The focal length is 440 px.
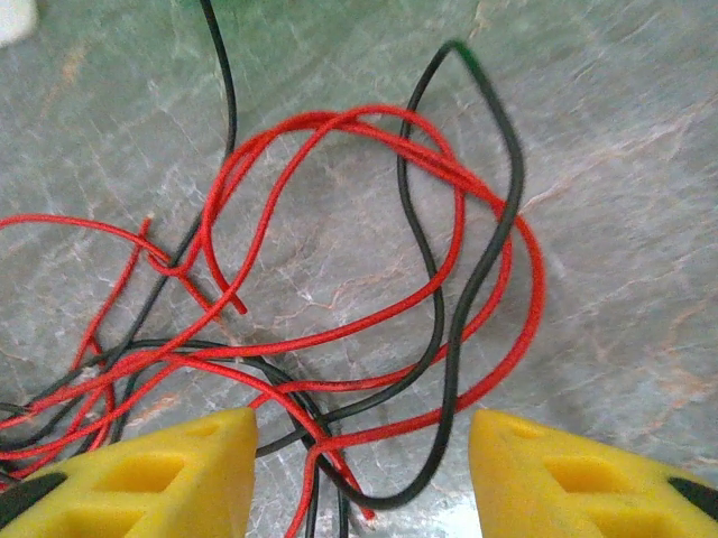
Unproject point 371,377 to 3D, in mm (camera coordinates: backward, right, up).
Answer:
(-160, 3, -41)

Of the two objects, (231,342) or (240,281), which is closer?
(240,281)

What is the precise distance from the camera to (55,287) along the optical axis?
20.9cm

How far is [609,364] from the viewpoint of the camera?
137 mm

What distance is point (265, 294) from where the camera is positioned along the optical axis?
0.174 m

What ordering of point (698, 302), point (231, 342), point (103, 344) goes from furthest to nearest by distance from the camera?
point (103, 344) → point (231, 342) → point (698, 302)

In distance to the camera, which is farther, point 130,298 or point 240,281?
point 130,298

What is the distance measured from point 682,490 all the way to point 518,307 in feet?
0.284

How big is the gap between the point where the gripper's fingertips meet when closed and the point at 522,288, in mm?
79

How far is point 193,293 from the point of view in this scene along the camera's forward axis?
7.09 inches

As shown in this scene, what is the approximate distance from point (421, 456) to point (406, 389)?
24mm

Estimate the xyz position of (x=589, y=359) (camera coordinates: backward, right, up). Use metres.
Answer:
(-0.138, 0.072, -0.030)

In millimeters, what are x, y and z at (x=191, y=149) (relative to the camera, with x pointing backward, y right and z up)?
(-188, -74, 50)

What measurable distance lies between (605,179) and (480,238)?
43mm

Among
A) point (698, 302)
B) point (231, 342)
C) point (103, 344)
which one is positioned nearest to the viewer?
point (698, 302)

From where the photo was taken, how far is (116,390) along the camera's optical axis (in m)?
0.195

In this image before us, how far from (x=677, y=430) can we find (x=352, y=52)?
16.8 centimetres

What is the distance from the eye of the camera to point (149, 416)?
7.44 inches

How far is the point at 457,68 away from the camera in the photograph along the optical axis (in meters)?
0.155

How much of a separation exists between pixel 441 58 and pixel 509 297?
3.42 inches

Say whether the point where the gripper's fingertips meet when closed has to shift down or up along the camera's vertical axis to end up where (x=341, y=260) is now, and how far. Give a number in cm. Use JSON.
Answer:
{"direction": "up", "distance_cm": 3.7}

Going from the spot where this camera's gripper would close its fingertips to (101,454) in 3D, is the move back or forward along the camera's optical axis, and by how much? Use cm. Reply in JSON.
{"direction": "back", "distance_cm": 2.4}

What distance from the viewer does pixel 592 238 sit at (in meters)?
0.139

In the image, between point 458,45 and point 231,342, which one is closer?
point 458,45

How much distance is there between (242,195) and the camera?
0.179 m

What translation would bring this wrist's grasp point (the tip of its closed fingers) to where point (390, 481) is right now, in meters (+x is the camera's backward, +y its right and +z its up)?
(-0.063, 0.009, -0.042)
